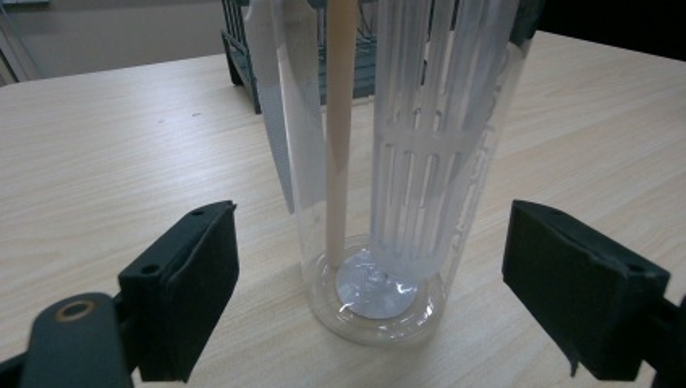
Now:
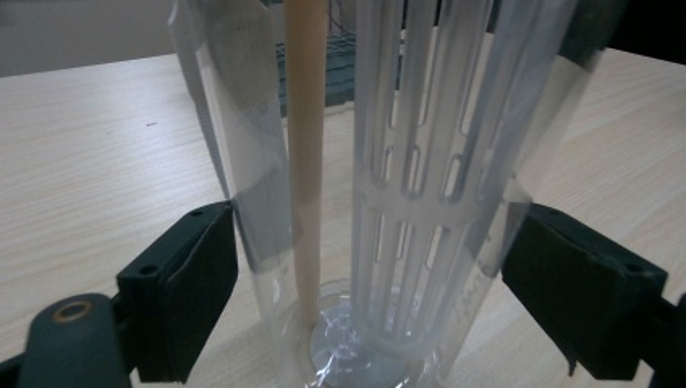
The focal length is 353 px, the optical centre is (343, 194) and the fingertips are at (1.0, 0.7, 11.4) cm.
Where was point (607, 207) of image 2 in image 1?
[602, 187]
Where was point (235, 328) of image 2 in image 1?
[274, 269]
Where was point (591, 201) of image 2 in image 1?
[588, 181]
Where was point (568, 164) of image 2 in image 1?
[570, 151]
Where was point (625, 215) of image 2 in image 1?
[618, 194]
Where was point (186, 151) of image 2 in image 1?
[228, 136]
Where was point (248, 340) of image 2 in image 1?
[285, 277]
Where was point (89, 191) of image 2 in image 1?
[143, 168]
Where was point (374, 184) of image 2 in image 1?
[388, 126]
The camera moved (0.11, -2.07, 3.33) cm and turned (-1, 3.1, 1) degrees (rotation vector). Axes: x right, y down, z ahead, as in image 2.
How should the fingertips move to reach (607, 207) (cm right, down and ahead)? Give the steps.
Match in image 1: (602, 187)
Lens distortion: small
Corrected for the turn = (602, 187) rotated by (1, -3.1, -1) degrees = (574, 177)
Parallax in x = 574 - 607 = -33 px
Pixels from centre = 574 - 343 = 231 px
Depth = (focal length · move right - pixels from centre · move ahead) / parallax = (353 · 0.11 - 231 · 3.33) / (-33) = (38.83 - 769.23) / (-33) = -730.4 / (-33) = 22.1 cm
Right of the camera ≈ 16.8 cm
Down from the camera ≈ 0.9 cm
Offset = (right, down, depth) - fingertips = (16.8, 0.9, 22.1) - (1.0, 0.7, 11.4) = (15.8, 0.2, 10.7) cm
If I closed now, would that point be between the fingertips? no
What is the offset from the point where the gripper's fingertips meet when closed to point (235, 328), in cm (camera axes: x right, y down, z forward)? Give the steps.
Match in image 1: (274, 269)
Lens distortion: small
Corrected for the turn = (274, 269) rotated by (1, -3.1, -1) degrees = (256, 265)
Parallax in y = 265 - 328 = -63 px
Pixels from centre = 265 - 194 = 71 px
Depth = (focal length · move down - pixels from centre · move ahead) / parallax = (353 · (-2.07) - 71 · 3.33) / (-63) = (-730.71 - 236.43) / (-63) = -967.14 / (-63) = 15.4 cm
Right of the camera = (x - centre x) · depth / focal length = (235 - 343) · 15.4 / 353 = -4.7 cm
Down from the camera = (y - centre y) · depth / focal length = (328 - 194) · 15.4 / 353 = 5.8 cm
Offset = (right, down, depth) - fingertips = (-4.7, 5.8, 15.4) - (1.0, 0.7, 11.4) = (-5.7, 5.1, 4.0) cm
If I closed now, would that point be between the fingertips? no
